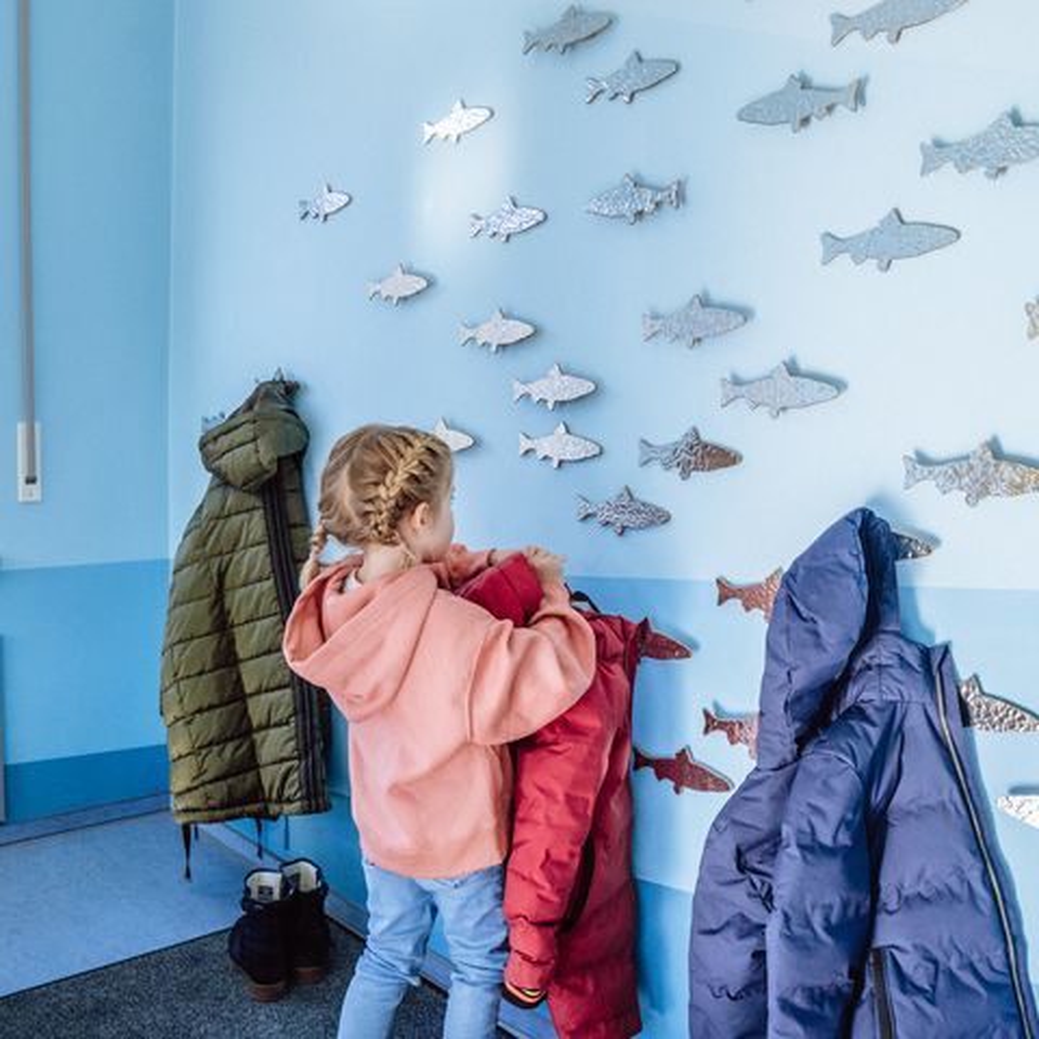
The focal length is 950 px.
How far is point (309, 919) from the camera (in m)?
1.923
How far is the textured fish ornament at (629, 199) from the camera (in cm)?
148.4
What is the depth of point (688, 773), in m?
1.476
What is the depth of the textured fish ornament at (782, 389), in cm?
131.3
